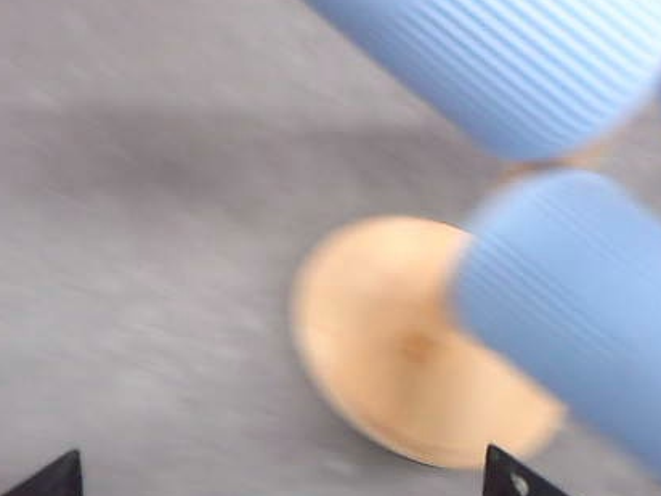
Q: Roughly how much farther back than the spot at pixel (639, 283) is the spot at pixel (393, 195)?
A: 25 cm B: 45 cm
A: A
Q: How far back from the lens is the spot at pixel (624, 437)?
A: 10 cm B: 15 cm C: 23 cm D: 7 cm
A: C
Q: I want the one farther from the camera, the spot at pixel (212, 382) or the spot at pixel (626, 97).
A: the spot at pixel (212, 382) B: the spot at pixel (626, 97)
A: A
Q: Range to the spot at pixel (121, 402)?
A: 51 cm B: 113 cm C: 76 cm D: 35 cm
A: D
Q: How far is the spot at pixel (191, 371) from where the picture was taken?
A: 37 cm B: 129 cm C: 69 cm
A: A
